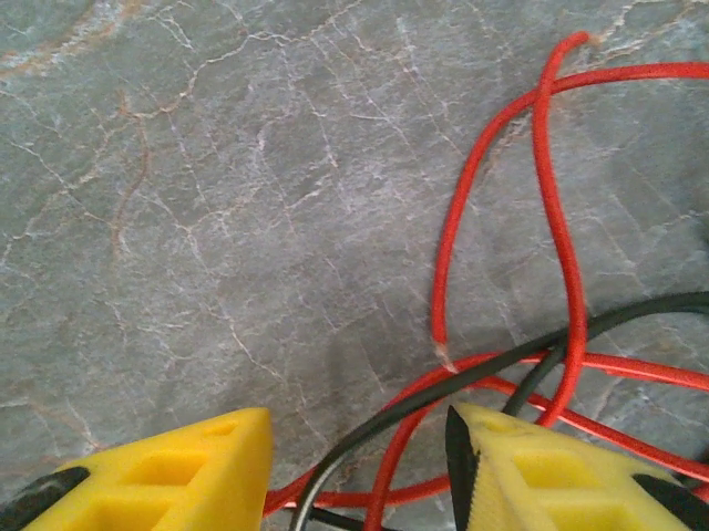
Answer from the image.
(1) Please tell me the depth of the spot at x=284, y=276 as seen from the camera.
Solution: About 11 cm from the camera.
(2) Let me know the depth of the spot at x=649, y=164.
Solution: It's about 11 cm away.
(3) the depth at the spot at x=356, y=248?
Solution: Maybe 11 cm.
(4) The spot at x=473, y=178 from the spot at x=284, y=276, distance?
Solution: 6 cm or so.
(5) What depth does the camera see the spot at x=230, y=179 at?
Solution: The camera is 12 cm from the spot at x=230, y=179.
